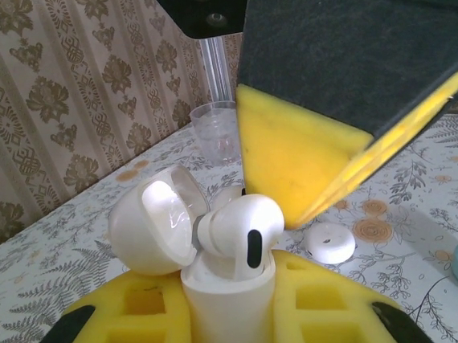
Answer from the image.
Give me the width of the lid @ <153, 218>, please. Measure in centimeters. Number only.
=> 2.5
